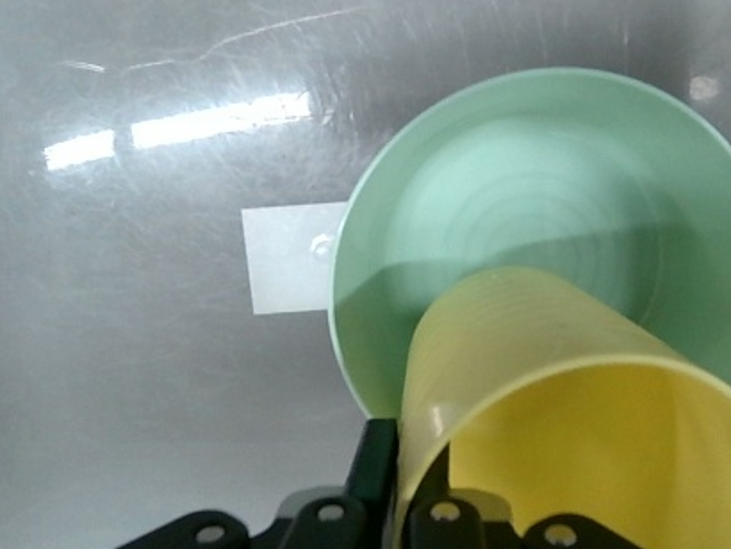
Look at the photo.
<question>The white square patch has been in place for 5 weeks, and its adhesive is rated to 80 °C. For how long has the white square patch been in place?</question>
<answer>The white square patch has been in place for 5 weeks.</answer>
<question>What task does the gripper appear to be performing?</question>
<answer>Holding a cup over a bowl</answer>
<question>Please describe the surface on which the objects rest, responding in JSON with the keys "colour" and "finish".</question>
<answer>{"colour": "grey", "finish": "shiny and scratched"}</answer>
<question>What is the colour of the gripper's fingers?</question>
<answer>Black</answer>
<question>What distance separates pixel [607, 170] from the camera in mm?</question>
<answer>around 218mm</answer>
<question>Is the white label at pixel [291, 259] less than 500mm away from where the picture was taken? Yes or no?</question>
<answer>yes</answer>
